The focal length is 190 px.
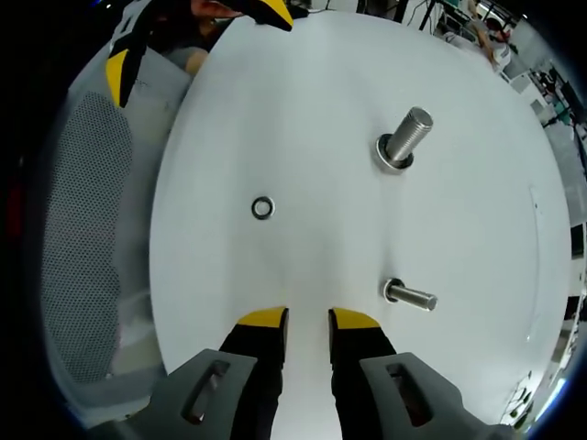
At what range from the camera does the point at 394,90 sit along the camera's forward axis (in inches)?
6.92

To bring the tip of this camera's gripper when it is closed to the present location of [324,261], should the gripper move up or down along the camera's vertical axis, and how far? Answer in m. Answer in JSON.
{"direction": "up", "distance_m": 0.033}

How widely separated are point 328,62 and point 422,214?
0.216m

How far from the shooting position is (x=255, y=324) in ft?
0.275

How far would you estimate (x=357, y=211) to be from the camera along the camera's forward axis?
151 millimetres

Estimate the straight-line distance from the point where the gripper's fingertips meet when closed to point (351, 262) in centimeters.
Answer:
5.1

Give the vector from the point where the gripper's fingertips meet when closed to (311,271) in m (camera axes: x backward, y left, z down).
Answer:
(-0.019, -0.005, -0.025)

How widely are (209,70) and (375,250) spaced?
316mm

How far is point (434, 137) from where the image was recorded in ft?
0.536

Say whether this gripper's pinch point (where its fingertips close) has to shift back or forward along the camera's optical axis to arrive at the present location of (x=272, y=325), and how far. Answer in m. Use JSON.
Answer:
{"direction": "back", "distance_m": 0.042}

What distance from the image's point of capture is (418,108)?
0.095 metres

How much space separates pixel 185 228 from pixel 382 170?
183mm

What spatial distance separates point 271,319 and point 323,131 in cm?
15.7

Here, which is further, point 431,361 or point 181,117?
point 181,117

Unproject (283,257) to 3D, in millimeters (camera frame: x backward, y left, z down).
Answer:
(-147, 12, 26)

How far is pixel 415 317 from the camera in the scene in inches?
5.26

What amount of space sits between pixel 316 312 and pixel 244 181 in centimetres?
12.2

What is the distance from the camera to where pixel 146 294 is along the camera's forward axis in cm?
17.3

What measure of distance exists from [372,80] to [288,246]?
0.219 m

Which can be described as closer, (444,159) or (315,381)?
(315,381)

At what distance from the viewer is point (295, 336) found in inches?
5.34

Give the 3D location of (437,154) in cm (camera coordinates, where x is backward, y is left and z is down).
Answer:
(-16.0, -14.6, -7.4)

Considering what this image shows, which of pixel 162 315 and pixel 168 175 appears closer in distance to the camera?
pixel 162 315

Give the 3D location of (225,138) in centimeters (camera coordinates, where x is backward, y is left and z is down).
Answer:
(-16.8, 7.3, -8.3)

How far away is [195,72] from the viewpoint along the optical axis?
19.6 cm
